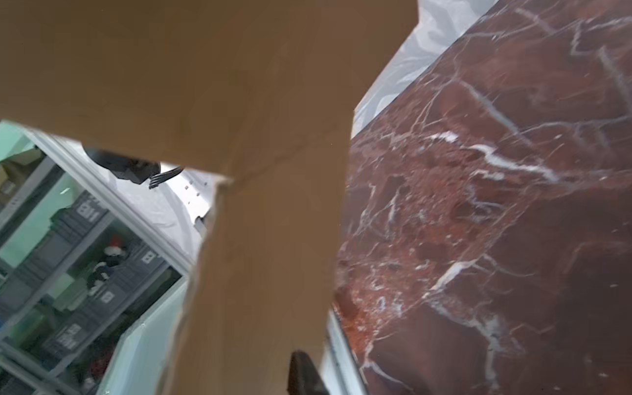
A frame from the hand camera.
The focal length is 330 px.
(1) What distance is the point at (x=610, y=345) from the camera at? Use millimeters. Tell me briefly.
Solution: 238 mm, roughly.
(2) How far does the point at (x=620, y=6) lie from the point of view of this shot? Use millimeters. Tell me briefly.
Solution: 439 mm.
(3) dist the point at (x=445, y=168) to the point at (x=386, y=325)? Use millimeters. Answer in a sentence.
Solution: That's roughly 199 mm.
